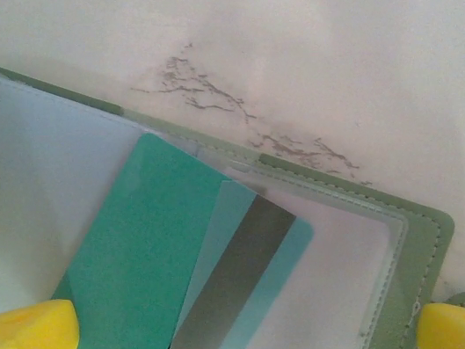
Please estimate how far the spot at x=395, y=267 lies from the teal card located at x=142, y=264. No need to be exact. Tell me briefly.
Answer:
Close to 3 inches.
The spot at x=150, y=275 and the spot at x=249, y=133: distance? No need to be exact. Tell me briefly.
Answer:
Straight line: 2 inches.
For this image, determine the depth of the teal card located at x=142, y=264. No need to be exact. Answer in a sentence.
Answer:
It's about 4 inches away.
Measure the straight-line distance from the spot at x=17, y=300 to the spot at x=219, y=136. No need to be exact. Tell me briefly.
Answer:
3 inches or so.
